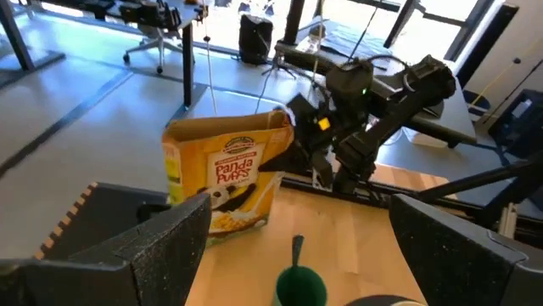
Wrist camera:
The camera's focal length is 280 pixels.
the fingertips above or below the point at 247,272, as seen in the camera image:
above
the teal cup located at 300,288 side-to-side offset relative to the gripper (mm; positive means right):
32
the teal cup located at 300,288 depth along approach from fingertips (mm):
245
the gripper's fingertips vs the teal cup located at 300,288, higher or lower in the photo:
higher
